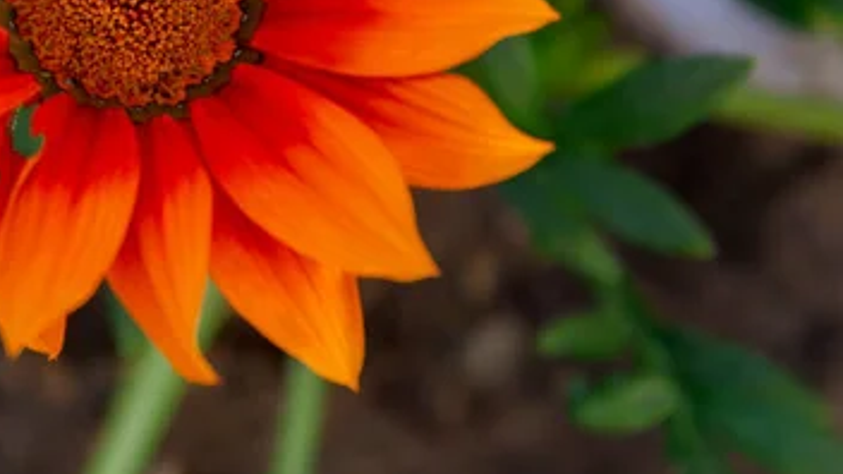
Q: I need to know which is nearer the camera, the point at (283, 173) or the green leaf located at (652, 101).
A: The point at (283, 173)
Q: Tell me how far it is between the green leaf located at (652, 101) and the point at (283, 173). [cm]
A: 5.2 cm
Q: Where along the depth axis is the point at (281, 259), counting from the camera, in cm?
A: 19.0 cm
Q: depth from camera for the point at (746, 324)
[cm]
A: 33.1 cm
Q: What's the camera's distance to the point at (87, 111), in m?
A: 0.203 m
